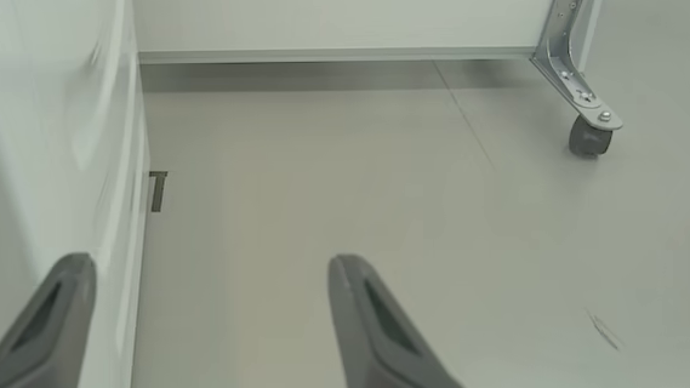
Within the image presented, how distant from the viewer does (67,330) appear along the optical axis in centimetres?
7.7

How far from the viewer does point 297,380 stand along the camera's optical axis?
52.5cm

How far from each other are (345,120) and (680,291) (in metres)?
0.423

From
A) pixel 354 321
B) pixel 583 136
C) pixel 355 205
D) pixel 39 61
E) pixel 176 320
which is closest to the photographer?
pixel 354 321

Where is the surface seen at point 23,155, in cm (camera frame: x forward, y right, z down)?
(21.2, -12.4, -1.6)

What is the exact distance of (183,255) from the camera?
2.042ft

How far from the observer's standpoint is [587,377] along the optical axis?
0.581m

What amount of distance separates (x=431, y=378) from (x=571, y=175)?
2.584ft

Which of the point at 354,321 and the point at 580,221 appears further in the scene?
the point at 580,221

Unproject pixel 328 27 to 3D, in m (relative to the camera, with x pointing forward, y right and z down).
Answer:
(0.850, -0.026, -0.229)

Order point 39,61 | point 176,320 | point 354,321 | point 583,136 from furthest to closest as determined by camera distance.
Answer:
point 583,136 > point 176,320 > point 39,61 > point 354,321

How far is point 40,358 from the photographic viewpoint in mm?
70

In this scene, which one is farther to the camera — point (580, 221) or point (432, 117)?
point (432, 117)

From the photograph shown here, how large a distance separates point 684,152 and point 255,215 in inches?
22.48

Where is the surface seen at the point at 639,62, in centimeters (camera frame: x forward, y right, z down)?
(109.6, 45.3, -20.8)

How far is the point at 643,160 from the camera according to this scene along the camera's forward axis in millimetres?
867

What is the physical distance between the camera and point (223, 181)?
730mm

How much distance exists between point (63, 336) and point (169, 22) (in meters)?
0.791

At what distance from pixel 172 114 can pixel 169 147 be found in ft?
0.268

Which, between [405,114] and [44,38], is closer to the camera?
[44,38]

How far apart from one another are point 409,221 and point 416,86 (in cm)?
31.1

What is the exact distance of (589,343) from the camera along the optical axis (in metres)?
0.614

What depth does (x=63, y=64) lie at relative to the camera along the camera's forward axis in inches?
11.07
